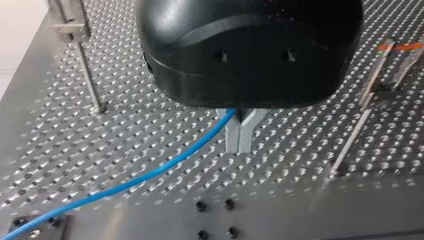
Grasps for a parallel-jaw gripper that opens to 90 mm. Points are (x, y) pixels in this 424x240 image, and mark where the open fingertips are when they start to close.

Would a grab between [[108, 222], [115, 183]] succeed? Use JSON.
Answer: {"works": true}

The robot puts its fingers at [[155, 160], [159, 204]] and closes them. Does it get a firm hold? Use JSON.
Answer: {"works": true}

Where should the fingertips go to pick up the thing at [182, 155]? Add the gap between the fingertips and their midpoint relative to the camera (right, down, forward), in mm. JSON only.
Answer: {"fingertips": [[114, 183], [148, 209]], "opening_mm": 49, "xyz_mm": [-86, 68, 309]}

